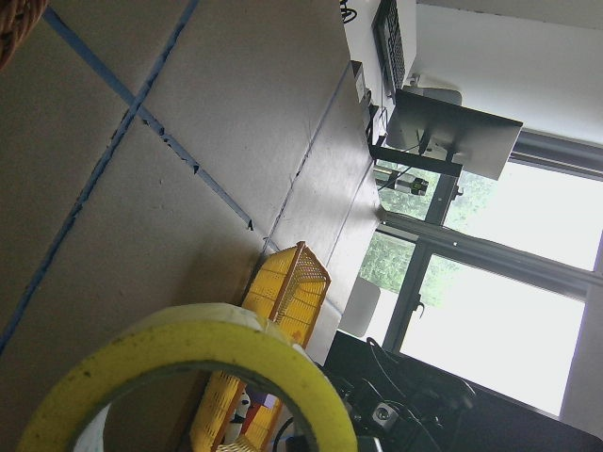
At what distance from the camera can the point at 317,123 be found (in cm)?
72.5

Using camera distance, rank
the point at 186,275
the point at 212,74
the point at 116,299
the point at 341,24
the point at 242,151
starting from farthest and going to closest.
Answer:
the point at 341,24 > the point at 242,151 > the point at 186,275 > the point at 212,74 > the point at 116,299

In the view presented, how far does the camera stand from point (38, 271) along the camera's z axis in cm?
34.5

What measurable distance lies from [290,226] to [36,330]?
43.5cm

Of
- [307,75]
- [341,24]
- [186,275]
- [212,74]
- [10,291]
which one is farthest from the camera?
[341,24]

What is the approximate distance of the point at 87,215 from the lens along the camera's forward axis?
0.372 m

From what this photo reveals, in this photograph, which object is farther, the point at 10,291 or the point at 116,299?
the point at 116,299

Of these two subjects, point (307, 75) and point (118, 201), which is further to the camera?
point (307, 75)

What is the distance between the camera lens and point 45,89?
314mm

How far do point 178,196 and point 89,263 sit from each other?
0.117 m

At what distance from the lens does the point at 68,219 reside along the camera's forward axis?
357 millimetres

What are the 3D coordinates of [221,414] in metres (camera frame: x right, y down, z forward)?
(-0.108, 0.252, 0.594)

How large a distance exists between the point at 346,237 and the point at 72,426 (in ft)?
2.947

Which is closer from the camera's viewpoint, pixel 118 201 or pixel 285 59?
pixel 118 201

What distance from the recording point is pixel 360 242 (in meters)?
1.104

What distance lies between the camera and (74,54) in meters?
0.326

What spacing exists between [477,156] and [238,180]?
39.78 inches

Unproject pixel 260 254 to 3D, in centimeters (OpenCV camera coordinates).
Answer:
(-6.3, 4.0, 66.5)

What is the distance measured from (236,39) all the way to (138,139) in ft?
0.566

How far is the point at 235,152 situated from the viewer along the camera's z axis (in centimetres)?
53.7

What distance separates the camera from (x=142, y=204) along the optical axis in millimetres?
424

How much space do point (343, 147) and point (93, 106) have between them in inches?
22.20

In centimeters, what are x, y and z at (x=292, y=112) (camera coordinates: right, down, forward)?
(-1.4, -17.0, 64.0)
